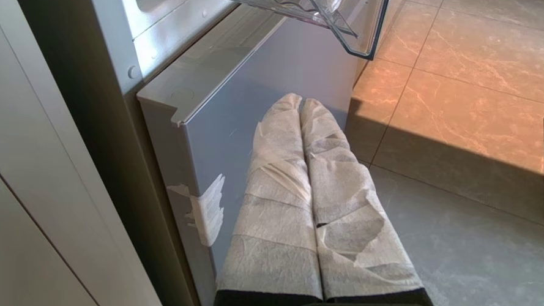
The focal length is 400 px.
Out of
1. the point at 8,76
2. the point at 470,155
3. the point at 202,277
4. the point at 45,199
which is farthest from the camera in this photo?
the point at 470,155

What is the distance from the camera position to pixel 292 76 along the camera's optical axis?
514mm

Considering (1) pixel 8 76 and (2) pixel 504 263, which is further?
(2) pixel 504 263

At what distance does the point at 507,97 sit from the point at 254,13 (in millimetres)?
1432

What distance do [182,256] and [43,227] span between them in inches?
9.01

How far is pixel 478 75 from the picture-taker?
5.308ft

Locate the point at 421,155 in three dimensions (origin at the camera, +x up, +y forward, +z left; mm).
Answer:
(-5, 1344, -488)

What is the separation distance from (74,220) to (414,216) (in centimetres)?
102.3

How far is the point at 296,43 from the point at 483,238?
94.0 centimetres

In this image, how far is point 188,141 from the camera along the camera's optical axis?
0.323 metres

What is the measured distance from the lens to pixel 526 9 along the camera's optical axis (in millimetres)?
1956

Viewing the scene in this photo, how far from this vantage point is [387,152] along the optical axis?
1346 mm

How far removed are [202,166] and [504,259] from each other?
3.433ft

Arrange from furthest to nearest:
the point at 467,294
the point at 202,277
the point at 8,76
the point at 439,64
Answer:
the point at 439,64
the point at 467,294
the point at 202,277
the point at 8,76

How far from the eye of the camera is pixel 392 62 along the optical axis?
1.676 meters

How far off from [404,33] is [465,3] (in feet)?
1.470

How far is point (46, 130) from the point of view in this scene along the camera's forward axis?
0.955 feet

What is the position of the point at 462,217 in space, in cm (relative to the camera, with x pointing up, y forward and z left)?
(-18.5, 118.6, -54.7)

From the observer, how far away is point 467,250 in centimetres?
111.9

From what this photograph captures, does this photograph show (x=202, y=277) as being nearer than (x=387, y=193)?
Yes

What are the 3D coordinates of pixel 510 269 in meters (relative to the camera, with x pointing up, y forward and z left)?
(-0.304, 1.084, -0.622)

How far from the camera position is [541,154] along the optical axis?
1.352 meters

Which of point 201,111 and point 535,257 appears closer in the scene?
point 201,111
